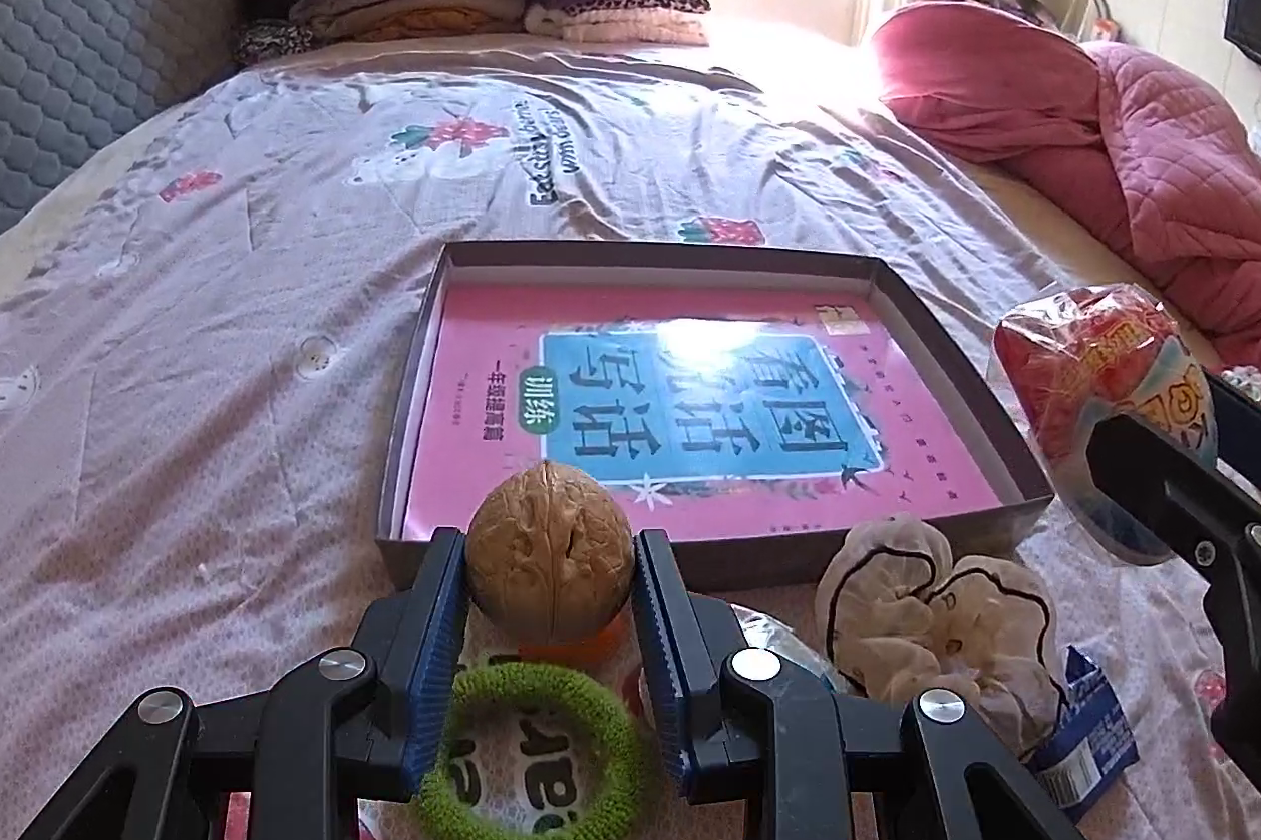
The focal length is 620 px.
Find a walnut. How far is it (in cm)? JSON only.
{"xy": [552, 542], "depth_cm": 10.5}
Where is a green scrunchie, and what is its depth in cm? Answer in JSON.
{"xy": [602, 828], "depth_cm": 14.2}
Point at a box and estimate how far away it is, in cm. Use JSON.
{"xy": [757, 402], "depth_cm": 31.4}
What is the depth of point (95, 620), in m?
0.194
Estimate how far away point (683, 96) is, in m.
0.719
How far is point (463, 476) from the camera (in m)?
0.272
